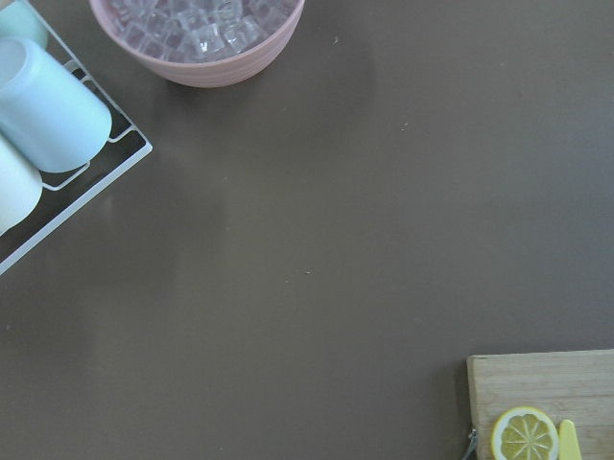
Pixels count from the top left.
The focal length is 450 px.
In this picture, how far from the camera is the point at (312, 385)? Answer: roughly 409 mm
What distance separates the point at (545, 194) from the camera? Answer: roughly 451 mm
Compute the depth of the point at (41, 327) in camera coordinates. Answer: roughly 419 mm
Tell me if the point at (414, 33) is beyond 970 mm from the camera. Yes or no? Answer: no
